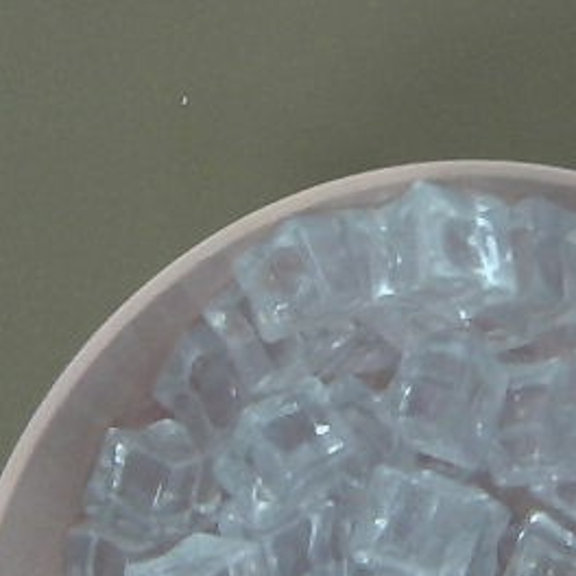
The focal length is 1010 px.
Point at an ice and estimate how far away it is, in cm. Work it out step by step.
Pixel: (428, 526)
Endpoints: (364, 510), (496, 545)
Size in pixels = sqrt((496 - 364)^2 + (545 - 510)^2) = 137 px
True size ≈ 3.1 cm
Distance = focal length * true size / size in pixels = 1010 * 3.1 / 137 = 22.9 cm
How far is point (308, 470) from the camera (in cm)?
22.8
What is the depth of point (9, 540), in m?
0.209
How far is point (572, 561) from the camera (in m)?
0.232
